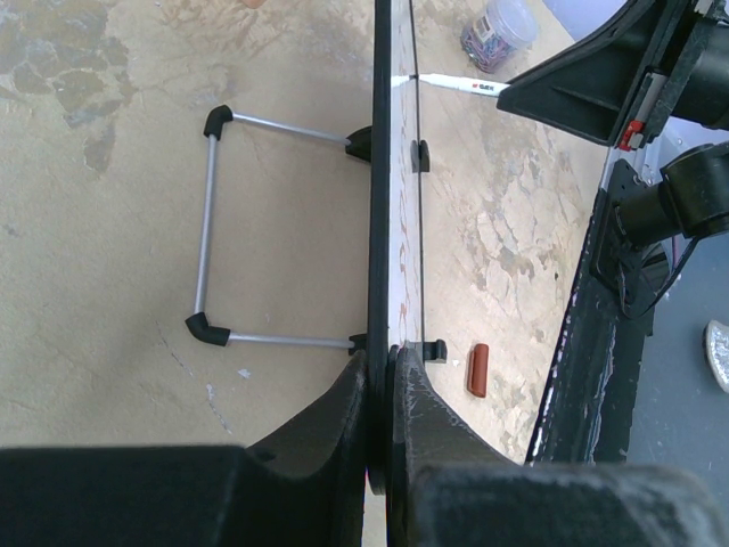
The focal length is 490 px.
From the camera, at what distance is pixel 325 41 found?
0.409 metres

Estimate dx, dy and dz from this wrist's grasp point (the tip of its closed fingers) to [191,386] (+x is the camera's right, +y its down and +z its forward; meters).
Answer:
(-0.103, 0.037, 0.134)

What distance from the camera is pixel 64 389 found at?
9.96 inches

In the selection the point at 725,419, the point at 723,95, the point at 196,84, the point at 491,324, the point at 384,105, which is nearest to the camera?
the point at 384,105

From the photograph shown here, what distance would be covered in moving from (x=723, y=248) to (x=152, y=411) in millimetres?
795

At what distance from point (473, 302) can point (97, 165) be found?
0.925ft

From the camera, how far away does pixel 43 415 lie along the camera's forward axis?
246mm

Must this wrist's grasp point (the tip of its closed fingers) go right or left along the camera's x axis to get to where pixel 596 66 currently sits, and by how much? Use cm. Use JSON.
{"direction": "right", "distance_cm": 13.6}

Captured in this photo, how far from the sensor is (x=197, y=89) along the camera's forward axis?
1.110 ft

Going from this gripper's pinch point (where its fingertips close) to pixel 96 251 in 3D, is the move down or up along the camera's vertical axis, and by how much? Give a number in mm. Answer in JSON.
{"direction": "up", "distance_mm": 38}

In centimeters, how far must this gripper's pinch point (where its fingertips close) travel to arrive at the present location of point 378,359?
2.3

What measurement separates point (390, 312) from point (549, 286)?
377mm

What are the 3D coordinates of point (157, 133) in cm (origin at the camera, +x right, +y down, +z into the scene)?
(-12.6, -8.6, 31.6)

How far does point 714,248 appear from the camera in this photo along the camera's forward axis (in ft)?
2.221

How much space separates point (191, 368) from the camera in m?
0.284

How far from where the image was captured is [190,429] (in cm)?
27.5

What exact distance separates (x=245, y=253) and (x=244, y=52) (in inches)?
6.07

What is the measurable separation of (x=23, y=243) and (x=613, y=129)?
343 mm

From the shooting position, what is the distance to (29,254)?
26.3cm

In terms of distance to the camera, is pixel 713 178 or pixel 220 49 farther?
pixel 713 178

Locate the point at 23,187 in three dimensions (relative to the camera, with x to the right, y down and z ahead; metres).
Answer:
(-0.175, -0.044, 0.271)

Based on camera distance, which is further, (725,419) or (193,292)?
(725,419)

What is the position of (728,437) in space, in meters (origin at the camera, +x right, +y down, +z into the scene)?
(0.443, 0.199, 0.547)

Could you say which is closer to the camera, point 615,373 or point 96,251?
point 96,251

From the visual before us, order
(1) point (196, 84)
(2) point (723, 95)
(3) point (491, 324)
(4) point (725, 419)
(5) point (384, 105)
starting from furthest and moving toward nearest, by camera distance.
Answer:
1. (4) point (725, 419)
2. (3) point (491, 324)
3. (1) point (196, 84)
4. (2) point (723, 95)
5. (5) point (384, 105)

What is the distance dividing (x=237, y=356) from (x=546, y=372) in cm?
27.6

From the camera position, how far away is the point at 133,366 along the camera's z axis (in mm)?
270
